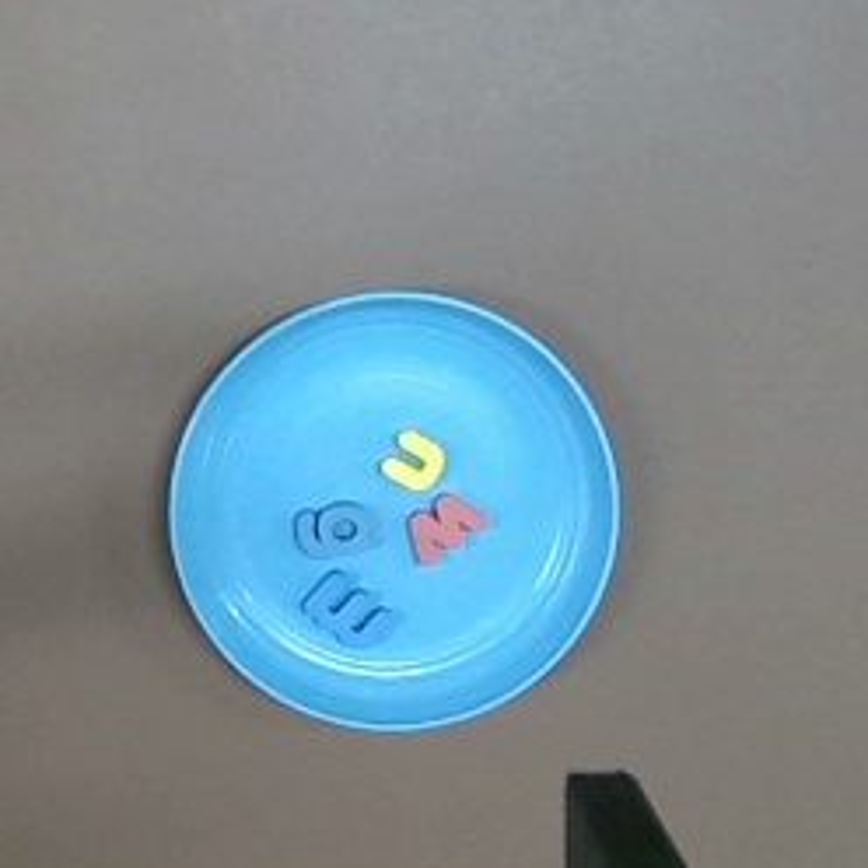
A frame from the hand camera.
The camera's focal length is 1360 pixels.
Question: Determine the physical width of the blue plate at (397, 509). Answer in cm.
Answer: ~19.8 centimeters

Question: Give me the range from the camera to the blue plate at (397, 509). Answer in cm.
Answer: ~61.5 centimeters

